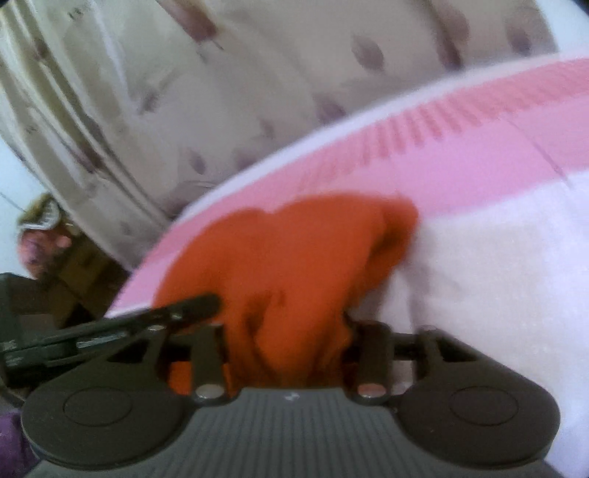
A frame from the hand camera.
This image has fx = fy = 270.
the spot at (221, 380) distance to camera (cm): 6
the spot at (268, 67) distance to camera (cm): 46
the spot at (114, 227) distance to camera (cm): 96
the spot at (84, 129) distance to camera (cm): 58
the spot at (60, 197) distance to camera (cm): 79
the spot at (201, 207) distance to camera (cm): 67
